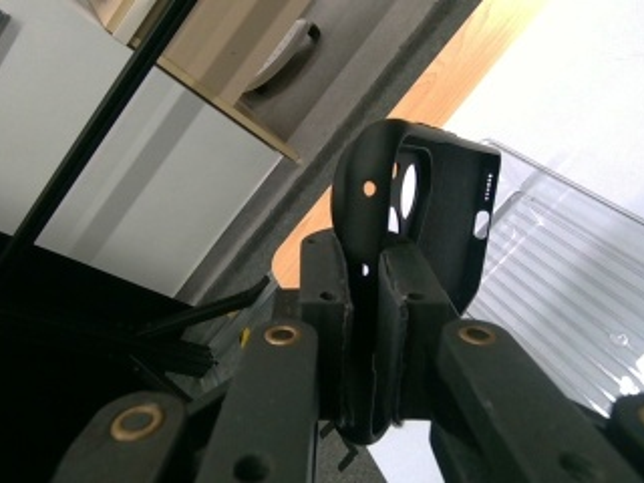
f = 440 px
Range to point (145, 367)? 1.282 m
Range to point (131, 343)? 1.265 m
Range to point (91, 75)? 1.126 m
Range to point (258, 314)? 1.433 m
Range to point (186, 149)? 1.363 m
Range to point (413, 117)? 0.480 m
